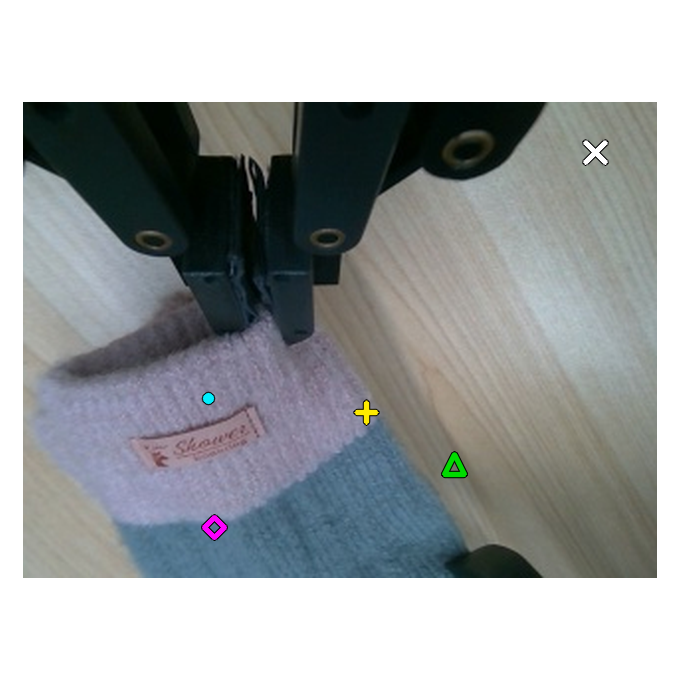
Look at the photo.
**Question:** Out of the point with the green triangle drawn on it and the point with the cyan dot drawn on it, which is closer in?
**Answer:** the point with the cyan dot drawn on it

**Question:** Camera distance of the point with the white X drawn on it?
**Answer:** 130 millimeters

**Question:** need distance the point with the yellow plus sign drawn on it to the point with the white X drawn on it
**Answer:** 101 millimeters

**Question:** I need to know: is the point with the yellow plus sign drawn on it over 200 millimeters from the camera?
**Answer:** no

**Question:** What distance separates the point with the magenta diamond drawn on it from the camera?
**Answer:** 124 millimeters

